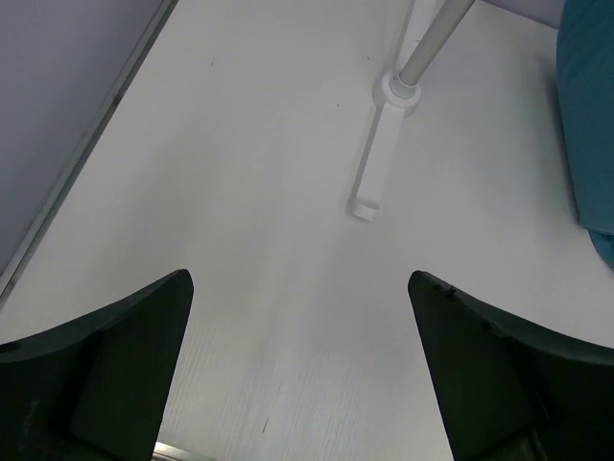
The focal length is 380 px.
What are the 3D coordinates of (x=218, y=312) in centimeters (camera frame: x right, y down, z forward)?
(-9.5, 8.3, 39.3)

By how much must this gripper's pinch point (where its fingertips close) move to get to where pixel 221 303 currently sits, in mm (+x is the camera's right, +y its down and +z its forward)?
(-91, 54, 247)

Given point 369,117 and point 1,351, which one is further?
point 369,117

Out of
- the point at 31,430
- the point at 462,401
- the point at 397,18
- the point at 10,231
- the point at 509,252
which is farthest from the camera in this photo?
the point at 397,18

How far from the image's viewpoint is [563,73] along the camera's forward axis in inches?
19.12

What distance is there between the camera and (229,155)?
0.445 meters

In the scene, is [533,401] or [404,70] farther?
[404,70]

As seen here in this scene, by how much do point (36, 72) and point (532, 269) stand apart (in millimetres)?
590

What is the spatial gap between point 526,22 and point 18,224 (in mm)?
752

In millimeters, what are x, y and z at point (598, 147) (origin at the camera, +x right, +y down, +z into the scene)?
(343, -102, 438)

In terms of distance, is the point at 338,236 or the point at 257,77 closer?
the point at 338,236

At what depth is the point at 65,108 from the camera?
419mm

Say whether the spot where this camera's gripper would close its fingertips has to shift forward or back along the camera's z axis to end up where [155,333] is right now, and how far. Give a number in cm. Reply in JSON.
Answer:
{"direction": "back", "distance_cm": 3.4}

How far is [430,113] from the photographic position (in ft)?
1.652

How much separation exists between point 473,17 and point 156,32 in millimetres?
464

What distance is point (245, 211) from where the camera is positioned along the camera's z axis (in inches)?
16.85

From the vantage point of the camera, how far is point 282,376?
0.384m

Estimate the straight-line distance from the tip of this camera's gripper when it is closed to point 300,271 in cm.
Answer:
27.0

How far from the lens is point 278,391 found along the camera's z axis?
380 millimetres

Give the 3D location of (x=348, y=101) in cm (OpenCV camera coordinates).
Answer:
(5.3, -17.4, 49.0)

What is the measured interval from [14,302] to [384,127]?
447mm

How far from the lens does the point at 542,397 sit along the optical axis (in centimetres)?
7.0

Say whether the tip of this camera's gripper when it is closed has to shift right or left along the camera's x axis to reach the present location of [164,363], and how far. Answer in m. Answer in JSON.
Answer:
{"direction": "left", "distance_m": 0.045}

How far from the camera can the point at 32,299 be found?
37.2cm

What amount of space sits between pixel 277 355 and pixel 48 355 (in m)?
0.337

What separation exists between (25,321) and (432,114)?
529mm

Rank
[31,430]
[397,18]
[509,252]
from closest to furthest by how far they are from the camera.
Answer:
[31,430]
[509,252]
[397,18]
